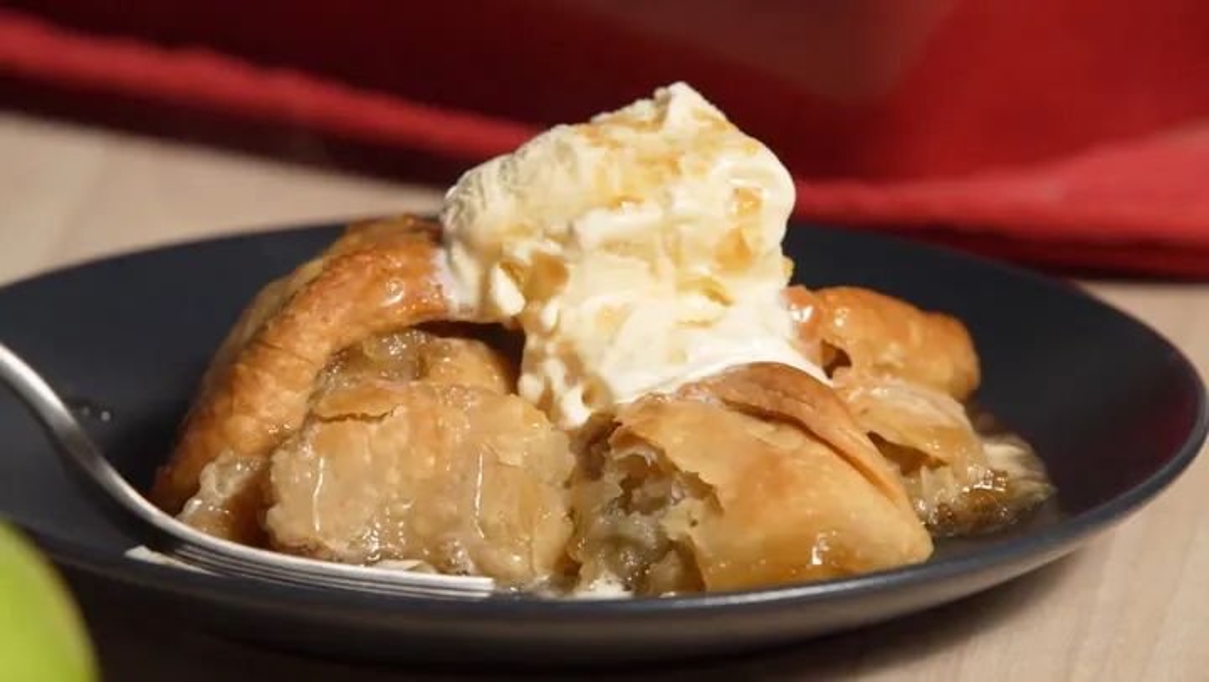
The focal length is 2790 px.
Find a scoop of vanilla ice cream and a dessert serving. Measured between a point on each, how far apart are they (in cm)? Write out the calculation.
Scoop of vanilla ice cream: at (627, 254), depth ≈ 47.1 cm
Dessert serving: at (595, 387), depth ≈ 46.3 cm
Difference across the image ≈ 2.3 cm
Depth difference = 47.1 − 46.3 = 0.8 cm
Total distance = √(difference across the image² + depth difference²) = √(2.3² + 0.8²) = 2.4 cm
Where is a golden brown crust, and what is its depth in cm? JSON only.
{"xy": [731, 503], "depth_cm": 43.8}
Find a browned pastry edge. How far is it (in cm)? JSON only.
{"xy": [303, 341], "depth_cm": 47.5}
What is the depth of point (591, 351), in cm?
46.3
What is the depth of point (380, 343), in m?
0.483
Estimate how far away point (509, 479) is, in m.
0.452
